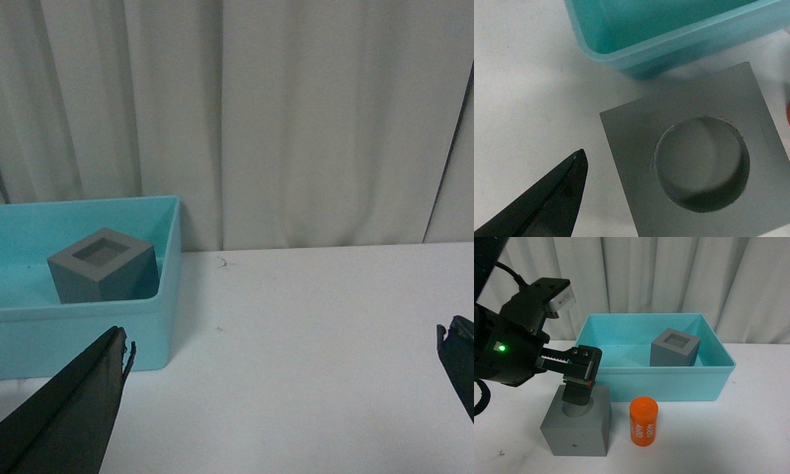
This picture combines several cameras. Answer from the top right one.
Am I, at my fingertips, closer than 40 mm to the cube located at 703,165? No.
